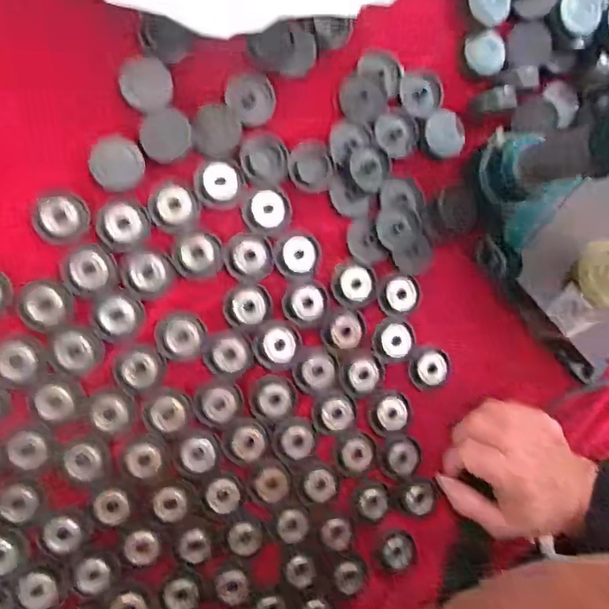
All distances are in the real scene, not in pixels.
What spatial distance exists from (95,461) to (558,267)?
13.85 inches

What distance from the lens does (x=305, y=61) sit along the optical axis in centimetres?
40.5

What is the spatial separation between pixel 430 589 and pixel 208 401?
0.708ft

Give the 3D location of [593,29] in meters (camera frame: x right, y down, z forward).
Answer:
(0.210, -0.200, 0.431)

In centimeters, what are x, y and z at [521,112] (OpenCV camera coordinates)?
(16.0, -14.2, 43.8)

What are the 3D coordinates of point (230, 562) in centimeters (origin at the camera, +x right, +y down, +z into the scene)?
(-5.1, 17.7, 40.5)

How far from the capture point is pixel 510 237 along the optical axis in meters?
0.430

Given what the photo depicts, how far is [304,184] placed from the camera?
410 mm

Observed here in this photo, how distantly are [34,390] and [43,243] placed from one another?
0.092m

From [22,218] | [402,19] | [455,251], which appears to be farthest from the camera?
[455,251]

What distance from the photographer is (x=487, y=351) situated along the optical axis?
48.1 centimetres

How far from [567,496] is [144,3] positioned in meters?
0.435

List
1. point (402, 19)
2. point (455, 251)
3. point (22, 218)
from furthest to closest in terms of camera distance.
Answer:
point (455, 251)
point (402, 19)
point (22, 218)

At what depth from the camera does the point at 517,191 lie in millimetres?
413

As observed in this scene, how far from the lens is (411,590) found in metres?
0.434

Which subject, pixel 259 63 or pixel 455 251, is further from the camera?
pixel 455 251

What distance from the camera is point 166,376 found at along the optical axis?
15.33 inches

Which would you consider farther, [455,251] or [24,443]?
[455,251]

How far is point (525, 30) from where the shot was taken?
43.2 cm

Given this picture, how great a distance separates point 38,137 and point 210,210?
0.366ft

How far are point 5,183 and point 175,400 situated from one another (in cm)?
17.1

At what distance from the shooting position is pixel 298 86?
1.331 feet

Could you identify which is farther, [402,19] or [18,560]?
[402,19]
